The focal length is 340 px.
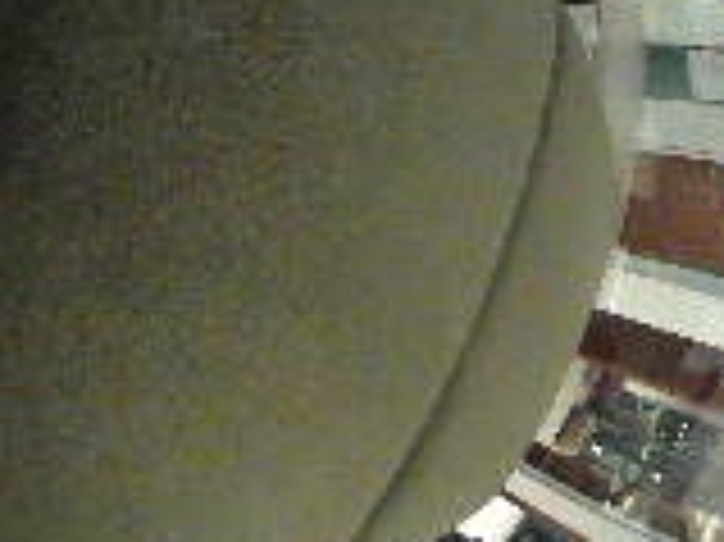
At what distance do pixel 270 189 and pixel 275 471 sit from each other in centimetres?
15.5

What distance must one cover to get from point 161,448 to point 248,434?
0.04 metres

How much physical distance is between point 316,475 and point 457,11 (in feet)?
0.99

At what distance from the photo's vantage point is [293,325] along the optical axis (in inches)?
6.06

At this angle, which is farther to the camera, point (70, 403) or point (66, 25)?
point (70, 403)

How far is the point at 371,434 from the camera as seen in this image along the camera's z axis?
227 millimetres

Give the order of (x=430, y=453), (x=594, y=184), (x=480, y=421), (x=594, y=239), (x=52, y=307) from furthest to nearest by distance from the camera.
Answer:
(x=594, y=239) → (x=594, y=184) → (x=480, y=421) → (x=430, y=453) → (x=52, y=307)

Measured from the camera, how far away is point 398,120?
0.16 metres

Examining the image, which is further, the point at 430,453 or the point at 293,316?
the point at 430,453

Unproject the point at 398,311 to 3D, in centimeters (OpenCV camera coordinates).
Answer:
(2.2, 2.4, 20.3)

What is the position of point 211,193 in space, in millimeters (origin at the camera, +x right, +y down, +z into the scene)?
(-53, -27, 112)

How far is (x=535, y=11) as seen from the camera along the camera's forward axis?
238mm

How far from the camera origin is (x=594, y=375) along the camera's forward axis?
145.10 inches

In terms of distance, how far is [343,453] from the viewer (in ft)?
0.70

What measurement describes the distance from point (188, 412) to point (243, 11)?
162mm

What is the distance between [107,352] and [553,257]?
0.41m

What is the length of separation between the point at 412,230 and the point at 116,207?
145mm

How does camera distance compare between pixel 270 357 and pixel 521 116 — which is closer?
pixel 270 357

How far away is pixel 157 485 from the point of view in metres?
0.13

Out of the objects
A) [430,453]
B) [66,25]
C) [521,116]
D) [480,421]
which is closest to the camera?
[66,25]

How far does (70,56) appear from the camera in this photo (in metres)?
0.07

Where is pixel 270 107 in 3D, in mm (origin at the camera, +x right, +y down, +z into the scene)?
(-34, -62, 116)

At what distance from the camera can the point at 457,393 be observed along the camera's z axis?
0.29 metres
